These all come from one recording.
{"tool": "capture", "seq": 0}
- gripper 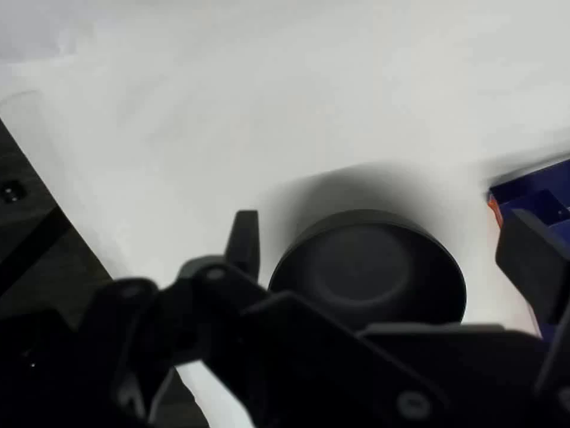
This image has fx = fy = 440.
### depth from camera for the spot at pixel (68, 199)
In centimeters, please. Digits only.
43.0

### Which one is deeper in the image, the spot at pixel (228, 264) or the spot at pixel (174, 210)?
spot at pixel (174, 210)

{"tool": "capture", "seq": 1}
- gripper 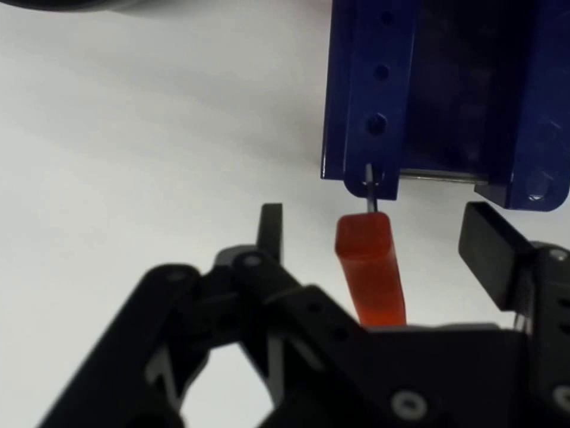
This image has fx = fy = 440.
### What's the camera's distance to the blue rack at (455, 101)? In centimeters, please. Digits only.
22.8

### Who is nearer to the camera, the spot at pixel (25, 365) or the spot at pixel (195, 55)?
spot at pixel (195, 55)

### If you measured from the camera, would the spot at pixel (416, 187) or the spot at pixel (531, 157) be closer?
spot at pixel (531, 157)

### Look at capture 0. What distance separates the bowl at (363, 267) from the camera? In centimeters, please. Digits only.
41.0

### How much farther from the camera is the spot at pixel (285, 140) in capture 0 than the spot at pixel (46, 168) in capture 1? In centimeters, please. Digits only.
5.1

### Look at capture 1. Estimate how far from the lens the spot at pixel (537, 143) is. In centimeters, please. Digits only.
18.8

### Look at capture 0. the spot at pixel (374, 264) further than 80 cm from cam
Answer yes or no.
no

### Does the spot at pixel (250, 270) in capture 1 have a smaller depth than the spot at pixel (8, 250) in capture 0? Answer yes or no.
yes

